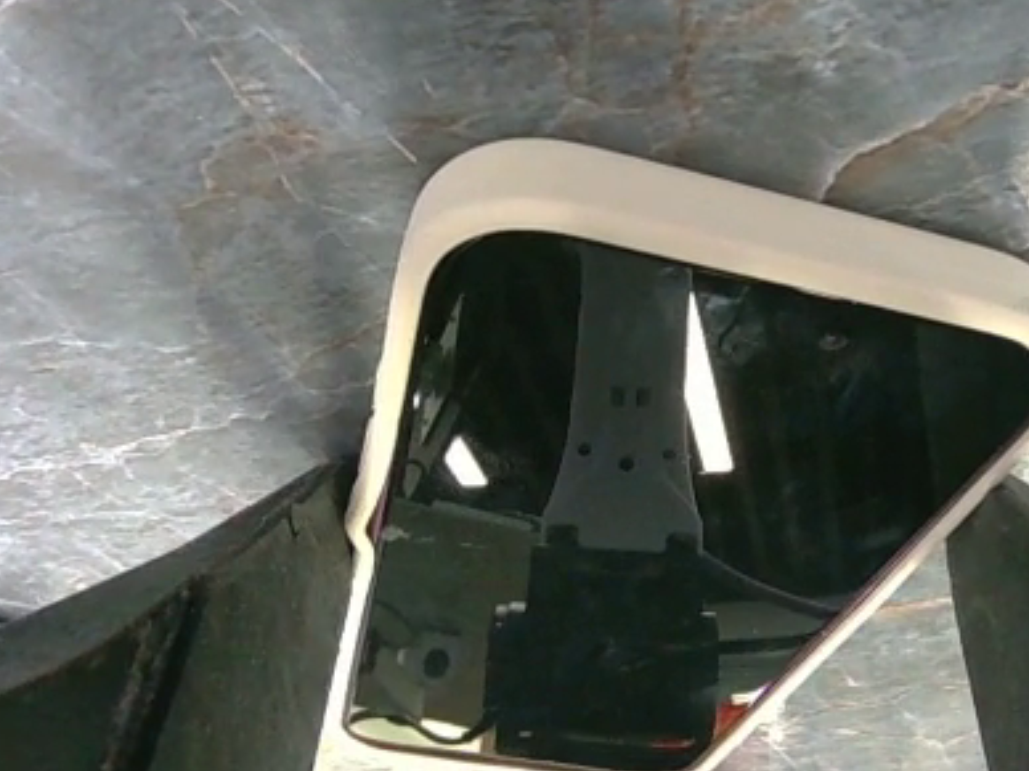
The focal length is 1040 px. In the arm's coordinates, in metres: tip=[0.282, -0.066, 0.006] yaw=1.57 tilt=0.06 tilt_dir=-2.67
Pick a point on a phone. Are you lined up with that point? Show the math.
Phone: at (693, 480)
Where the gripper would land: (656, 479)
Error right in the image ~ 0.005 m
Error up in the image ~ 0.017 m
Image right, in the arm's axes = (cos(yaw), sin(yaw)) = (cos(1.57), sin(1.57)) = (0.001, 1.000)
Image up, in the arm's axes = (-sin(yaw), cos(yaw)) = (-1.000, 0.001)
Move = error right * image right + error up * image up = 0.005 * (0.001, 1.000) + 0.017 * (-1.000, 0.001) = (-0.017, 0.005) m
Target = tip + move = (0.282, -0.066) + (-0.017, 0.005) = (0.265, -0.061) m
Distance to move = sqrt((-0.017)**2 + 0.005**2) = 0.018 m
Lined up (within 0.02 m)? 0.018 < 0.02, so yes
